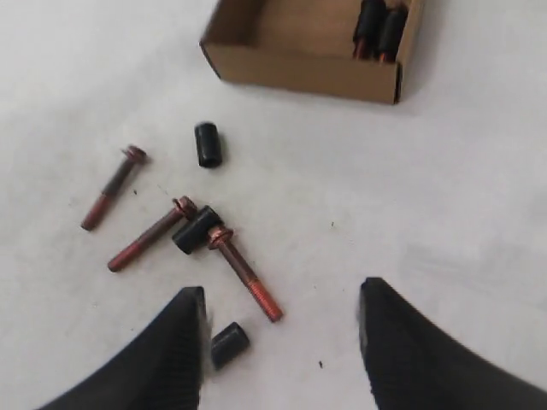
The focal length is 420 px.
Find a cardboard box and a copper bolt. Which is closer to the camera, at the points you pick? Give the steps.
Cardboard box: at (289, 44), depth ≈ 34.7 cm
Copper bolt: at (185, 208), depth ≈ 30.0 cm
Comparison: 30.0 < 34.7
Closer to the camera: copper bolt
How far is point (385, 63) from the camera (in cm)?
27.6
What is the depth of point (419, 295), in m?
0.256
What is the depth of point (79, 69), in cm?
39.8
